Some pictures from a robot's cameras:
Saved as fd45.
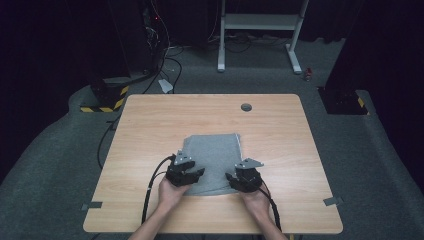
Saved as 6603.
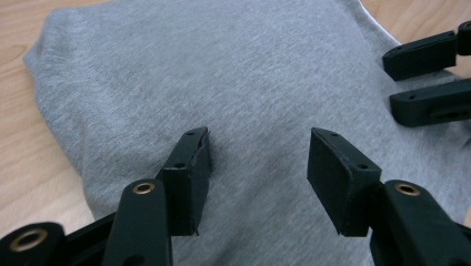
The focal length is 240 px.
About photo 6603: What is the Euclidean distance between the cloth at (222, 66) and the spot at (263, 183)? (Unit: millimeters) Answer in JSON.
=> {"estimate_mm": 65}
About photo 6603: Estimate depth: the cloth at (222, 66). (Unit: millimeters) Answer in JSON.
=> {"estimate_mm": 127}
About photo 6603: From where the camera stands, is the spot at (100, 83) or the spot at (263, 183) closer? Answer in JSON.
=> {"estimate": "spot at (263, 183)"}
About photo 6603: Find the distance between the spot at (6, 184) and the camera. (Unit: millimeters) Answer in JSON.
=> {"estimate_mm": 111}
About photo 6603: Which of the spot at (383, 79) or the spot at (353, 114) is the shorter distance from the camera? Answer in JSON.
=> {"estimate": "spot at (353, 114)"}
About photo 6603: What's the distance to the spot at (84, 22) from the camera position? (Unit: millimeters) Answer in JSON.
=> {"estimate_mm": 149}
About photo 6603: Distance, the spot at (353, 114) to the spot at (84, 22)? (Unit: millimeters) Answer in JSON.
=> {"estimate_mm": 169}
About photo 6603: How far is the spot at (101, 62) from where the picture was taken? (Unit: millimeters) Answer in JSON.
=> {"estimate_mm": 129}
